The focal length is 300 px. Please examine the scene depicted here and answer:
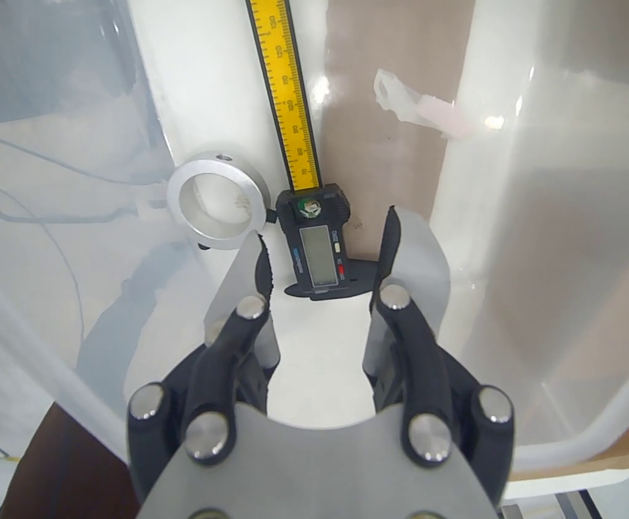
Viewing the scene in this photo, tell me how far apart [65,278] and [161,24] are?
104mm

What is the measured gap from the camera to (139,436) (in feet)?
0.218

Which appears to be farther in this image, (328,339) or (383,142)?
(328,339)

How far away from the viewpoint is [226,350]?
0.078 metres

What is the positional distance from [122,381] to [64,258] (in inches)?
2.15

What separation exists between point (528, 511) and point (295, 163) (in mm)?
4904

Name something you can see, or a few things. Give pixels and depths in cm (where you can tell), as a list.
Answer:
- silver metal ring (218, 241)
- yellow-scaled digital caliper (293, 129): 12.6 cm

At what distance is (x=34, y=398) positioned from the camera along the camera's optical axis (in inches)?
64.63

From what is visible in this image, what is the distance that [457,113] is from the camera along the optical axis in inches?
4.96

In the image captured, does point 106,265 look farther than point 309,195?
No

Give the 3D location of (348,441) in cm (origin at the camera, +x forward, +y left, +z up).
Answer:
(6.1, -0.7, -3.7)

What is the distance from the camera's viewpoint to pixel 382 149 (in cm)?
13.7

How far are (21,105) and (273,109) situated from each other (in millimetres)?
83

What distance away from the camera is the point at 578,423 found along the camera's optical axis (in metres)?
0.114

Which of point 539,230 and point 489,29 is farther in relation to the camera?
point 539,230

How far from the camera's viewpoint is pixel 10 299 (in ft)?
0.254

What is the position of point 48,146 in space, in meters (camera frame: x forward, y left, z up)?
(0.090, 0.086, 0.036)

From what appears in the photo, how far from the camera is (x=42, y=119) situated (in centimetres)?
8.7
